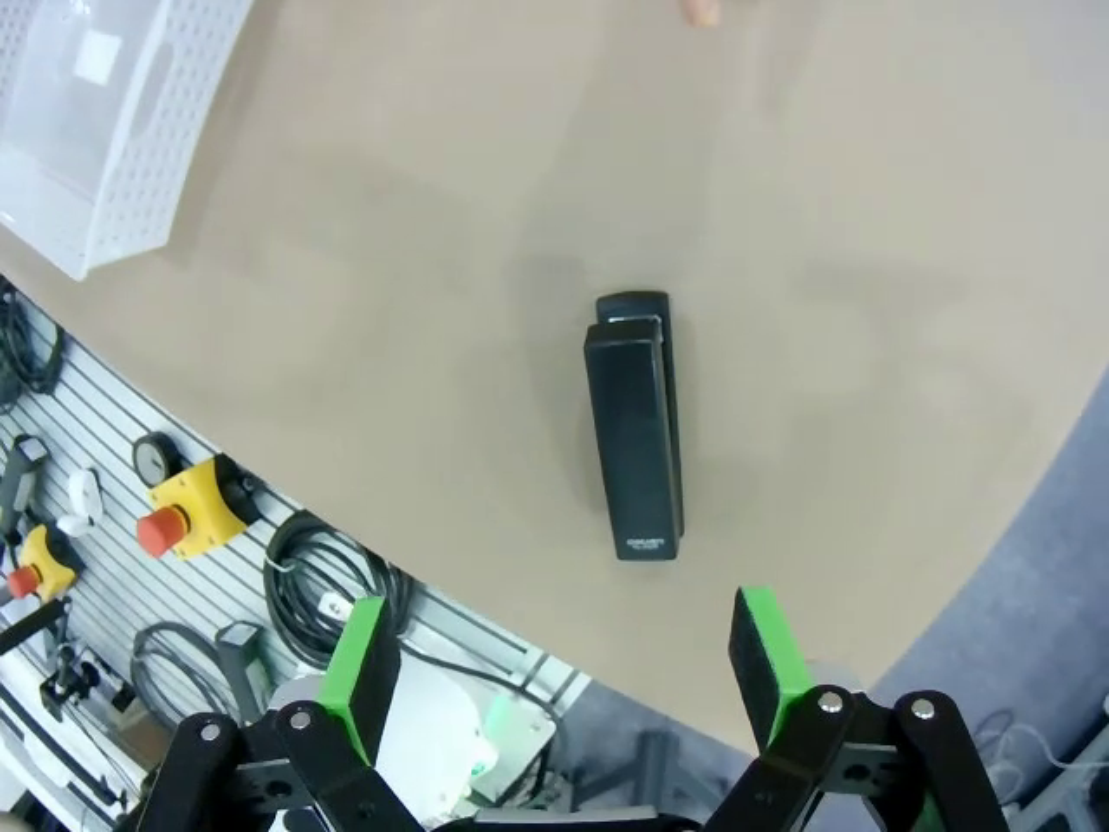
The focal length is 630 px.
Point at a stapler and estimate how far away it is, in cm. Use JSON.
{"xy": [636, 425], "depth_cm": 25.1}
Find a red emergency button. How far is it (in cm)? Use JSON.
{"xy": [188, 503], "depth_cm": 48.6}
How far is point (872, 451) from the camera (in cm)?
27.6
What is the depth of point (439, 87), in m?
0.269
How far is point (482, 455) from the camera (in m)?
0.321
